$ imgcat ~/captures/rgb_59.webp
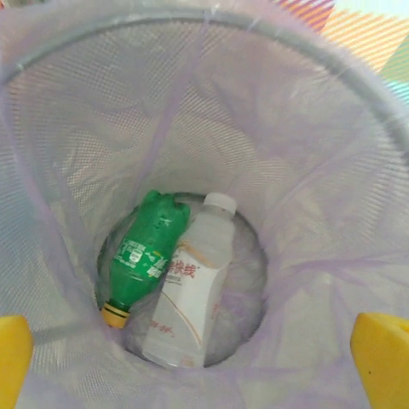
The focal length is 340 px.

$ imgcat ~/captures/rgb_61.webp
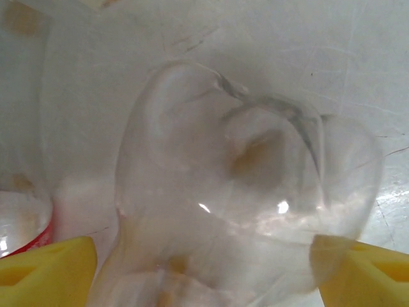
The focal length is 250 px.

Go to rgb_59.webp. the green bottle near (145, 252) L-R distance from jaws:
Left: 2.0 inches
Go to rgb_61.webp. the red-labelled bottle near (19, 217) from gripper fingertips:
4.2 inches
